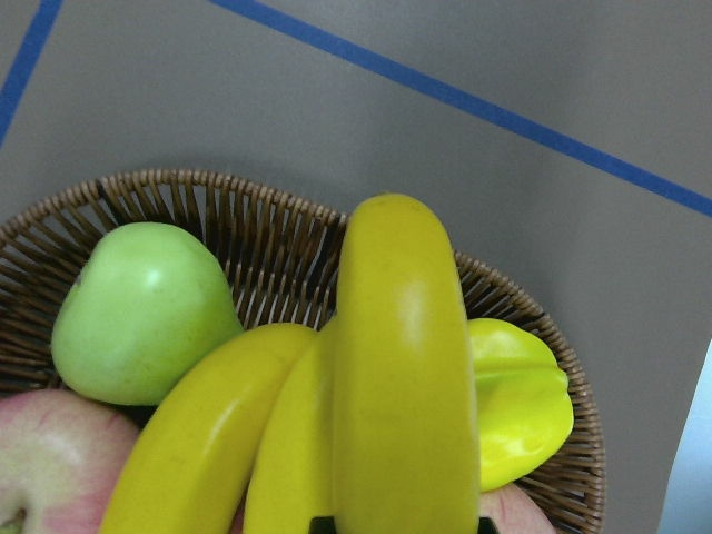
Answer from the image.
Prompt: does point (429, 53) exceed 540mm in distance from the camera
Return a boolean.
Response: False

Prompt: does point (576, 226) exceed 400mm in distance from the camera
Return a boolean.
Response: False

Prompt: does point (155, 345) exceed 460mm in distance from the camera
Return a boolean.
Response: False

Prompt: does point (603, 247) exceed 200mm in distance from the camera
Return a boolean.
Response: True

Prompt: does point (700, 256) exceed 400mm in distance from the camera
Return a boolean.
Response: False

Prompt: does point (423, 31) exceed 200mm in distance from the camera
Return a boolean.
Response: True

